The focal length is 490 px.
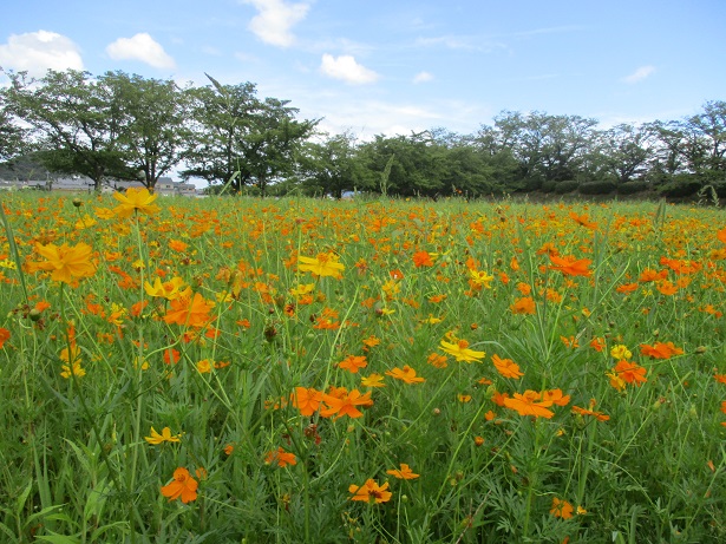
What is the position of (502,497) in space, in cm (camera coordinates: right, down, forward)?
(24, 38, 82)

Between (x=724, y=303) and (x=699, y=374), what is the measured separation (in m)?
0.67

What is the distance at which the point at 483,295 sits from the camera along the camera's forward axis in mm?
1827

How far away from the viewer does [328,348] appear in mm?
1303

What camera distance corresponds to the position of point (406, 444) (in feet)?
2.97

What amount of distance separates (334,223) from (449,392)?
6.73ft

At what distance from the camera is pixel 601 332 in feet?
3.72

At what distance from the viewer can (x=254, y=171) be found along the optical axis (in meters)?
26.3

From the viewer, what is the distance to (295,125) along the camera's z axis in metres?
23.5

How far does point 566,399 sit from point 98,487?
70 centimetres

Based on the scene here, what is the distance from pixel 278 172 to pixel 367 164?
5727 mm

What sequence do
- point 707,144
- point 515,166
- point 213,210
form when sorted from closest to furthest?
1. point 213,210
2. point 707,144
3. point 515,166

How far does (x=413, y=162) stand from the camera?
25469 millimetres

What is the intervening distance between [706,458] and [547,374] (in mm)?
411

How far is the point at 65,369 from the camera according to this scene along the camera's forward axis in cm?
104

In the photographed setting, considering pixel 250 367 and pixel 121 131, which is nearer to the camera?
pixel 250 367

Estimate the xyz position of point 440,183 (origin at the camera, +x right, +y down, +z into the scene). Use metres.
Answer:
(4.12, -4.68, 25.69)

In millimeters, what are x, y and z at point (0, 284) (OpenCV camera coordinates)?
(-1235, 44, 1655)

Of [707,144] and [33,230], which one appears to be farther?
[707,144]

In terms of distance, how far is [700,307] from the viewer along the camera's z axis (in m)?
1.84

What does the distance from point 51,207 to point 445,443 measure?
13.6ft

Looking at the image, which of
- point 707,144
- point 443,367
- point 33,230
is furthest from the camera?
point 707,144

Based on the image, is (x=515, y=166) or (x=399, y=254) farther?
(x=515, y=166)
